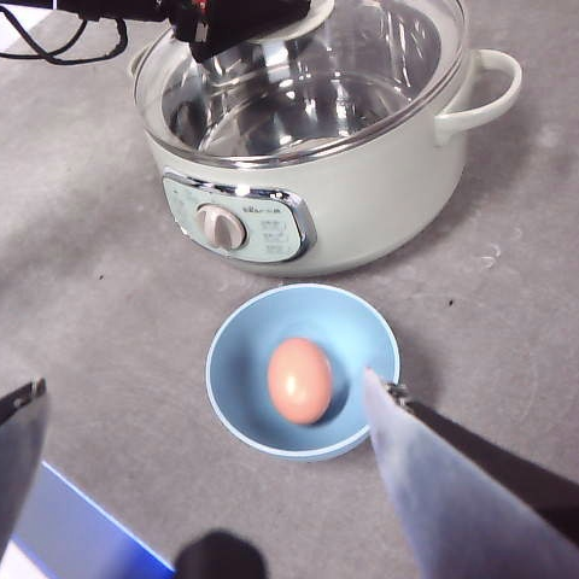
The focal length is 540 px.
- lateral correction for the egg: Right
- lateral correction for the blue bowl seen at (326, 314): Right
- fingertip plane to the egg: 200 millimetres
- the blue bowl offset from the jaw tips along pointing direction: 233 millimetres
